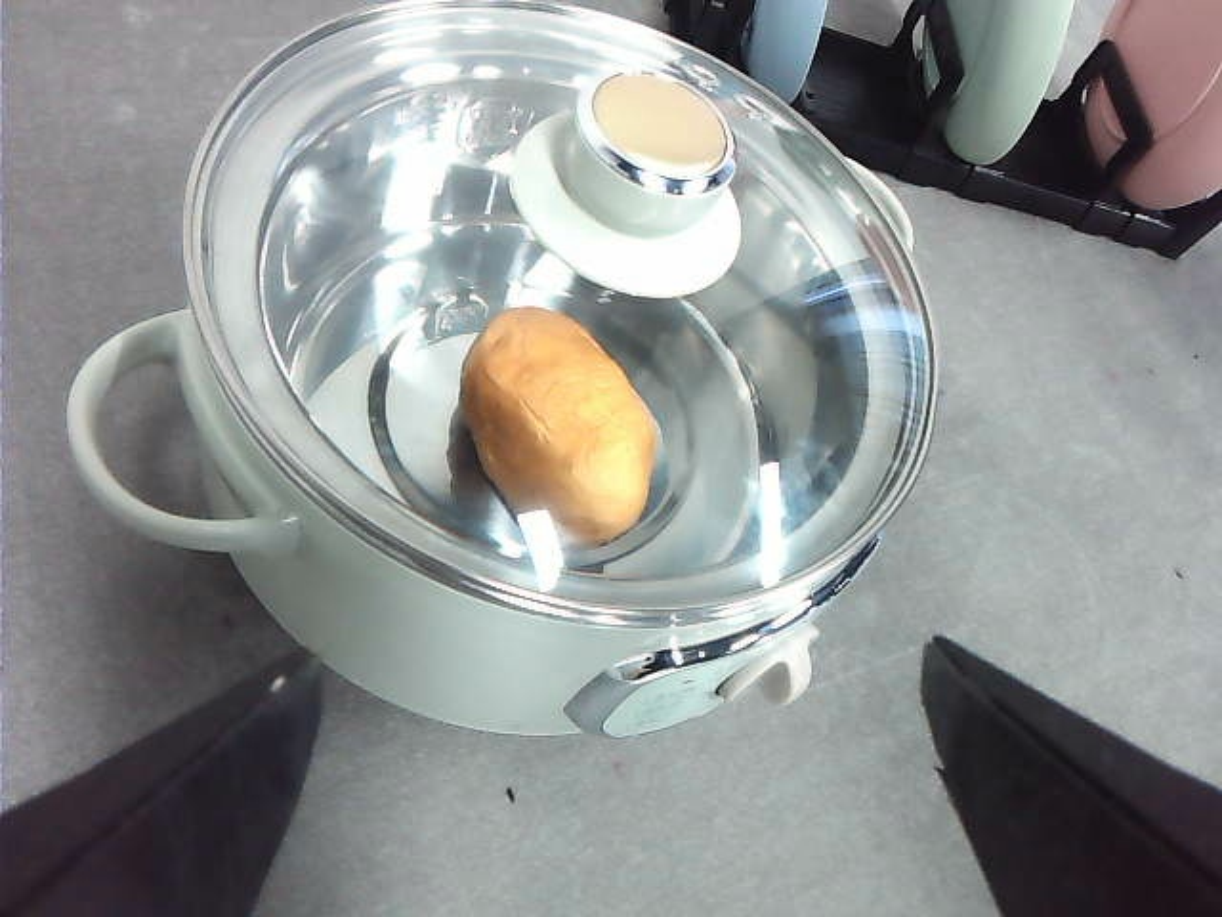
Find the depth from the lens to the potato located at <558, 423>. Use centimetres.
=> 29.3 cm
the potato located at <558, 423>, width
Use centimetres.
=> 6.6 cm
